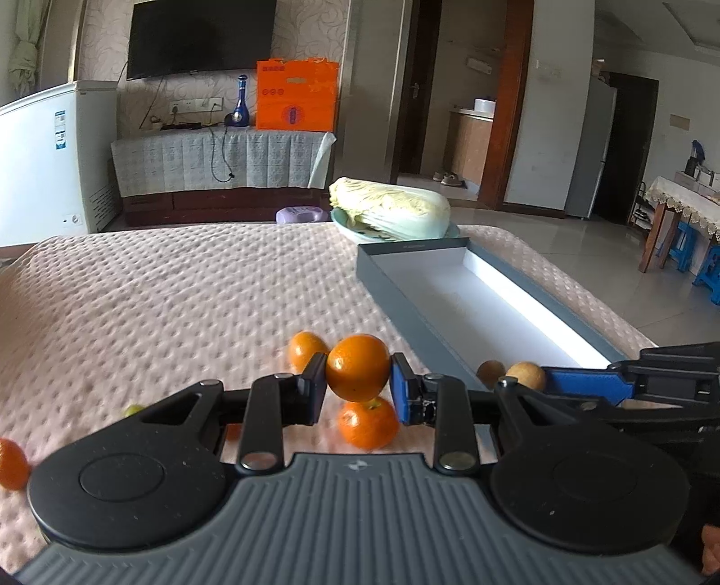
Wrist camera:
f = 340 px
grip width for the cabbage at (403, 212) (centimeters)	7.4
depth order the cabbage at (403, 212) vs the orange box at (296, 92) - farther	orange box
